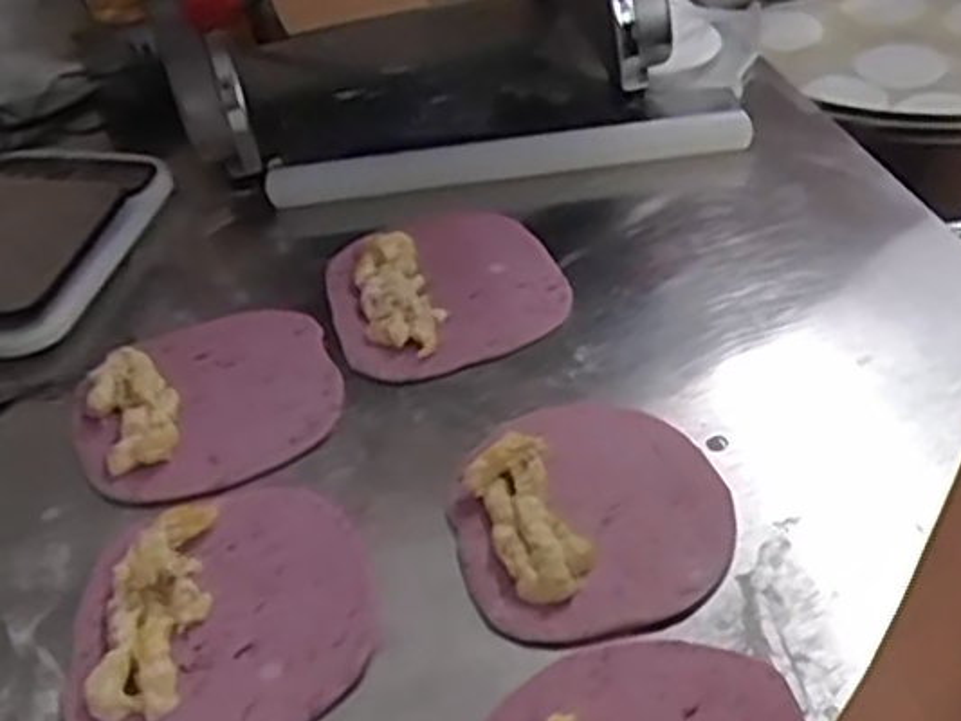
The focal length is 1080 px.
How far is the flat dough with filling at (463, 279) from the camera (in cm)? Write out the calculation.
Endpoints: (334, 332), (557, 263)
Real size ~ 14.0 cm
Apparent size = sqrt((557 - 334)**2 + (332 - 263)**2) = 233 px
Depth = focal length * real size / apparent size = 1080 * 14.0 / 233 = 64.9 cm
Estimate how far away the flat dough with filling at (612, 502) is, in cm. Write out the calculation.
Endpoints: (448, 520), (737, 520)
Real size ~ 13.7 cm
Apparent size = 737 - 448 = 289 px
Depth = focal length * real size / apparent size = 1080 * 13.7 / 289 = 51.2 cm
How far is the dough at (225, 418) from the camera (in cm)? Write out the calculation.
Endpoints: (80, 459), (338, 368)
Real size ~ 14.9 cm
Apparent size = sqrt((338 - 80)**2 + (459 - 368)**2) = 274 px
Depth = focal length * real size / apparent size = 1080 * 14.9 / 274 = 58.7 cm
